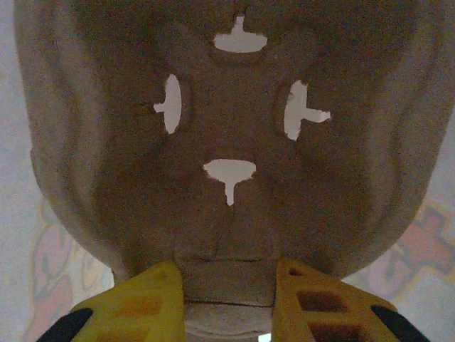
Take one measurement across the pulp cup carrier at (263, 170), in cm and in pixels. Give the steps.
Physical size ≈ 10.6 cm
Edges: (33, 170), (432, 170)
Size in the image = 432 - 33 = 399 px
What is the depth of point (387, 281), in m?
0.234
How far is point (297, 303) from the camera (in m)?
0.064
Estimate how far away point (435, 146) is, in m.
0.071
